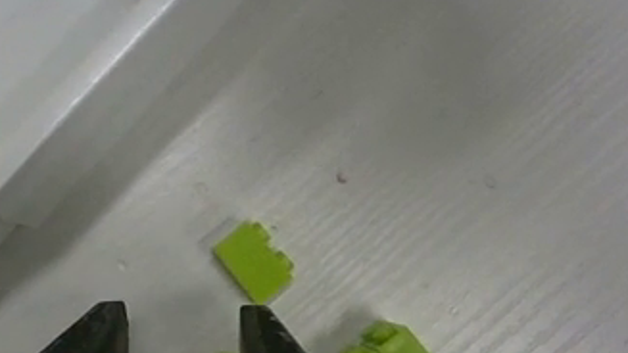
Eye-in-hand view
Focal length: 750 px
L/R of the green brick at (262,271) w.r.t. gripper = right
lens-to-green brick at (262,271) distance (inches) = 6.3
